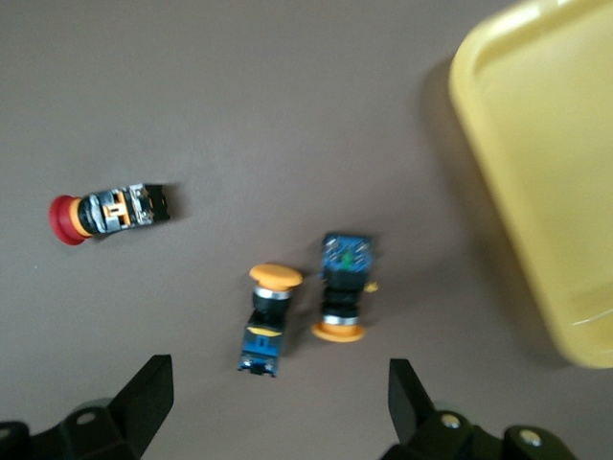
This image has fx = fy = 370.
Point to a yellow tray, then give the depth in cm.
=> column 546, row 163, 28.1 cm
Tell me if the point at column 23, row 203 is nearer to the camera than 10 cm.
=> No
